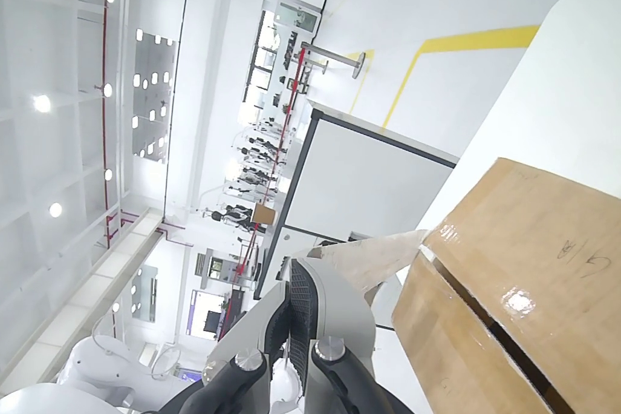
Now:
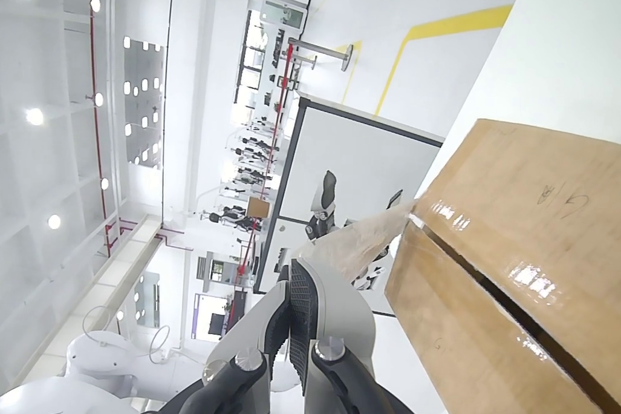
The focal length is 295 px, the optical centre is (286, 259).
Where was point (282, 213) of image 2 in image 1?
[287, 222]
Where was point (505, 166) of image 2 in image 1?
[525, 212]
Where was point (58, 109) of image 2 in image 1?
[67, 97]
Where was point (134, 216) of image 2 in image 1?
[136, 209]
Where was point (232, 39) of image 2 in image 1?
[244, 38]
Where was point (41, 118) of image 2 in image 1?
[48, 105]
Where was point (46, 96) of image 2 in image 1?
[54, 84]
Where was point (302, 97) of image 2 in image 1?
[315, 108]
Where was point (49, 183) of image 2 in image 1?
[52, 171]
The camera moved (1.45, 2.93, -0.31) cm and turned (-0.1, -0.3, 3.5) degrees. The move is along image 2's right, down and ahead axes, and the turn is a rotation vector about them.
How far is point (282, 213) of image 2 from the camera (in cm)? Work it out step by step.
Same point in image 1: (287, 222)
Lens distortion: small
Without the rotation = (287, 222) rotated by (0.1, 0.3, -3.5) degrees = (286, 221)
Shift in y = 221 - 213 = 8 px, too small to triangulate
Depth: about 95.1 cm
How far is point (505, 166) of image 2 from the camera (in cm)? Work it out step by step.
Same point in image 1: (525, 212)
Lens distortion: too large to triangulate
Depth: about 26.1 cm
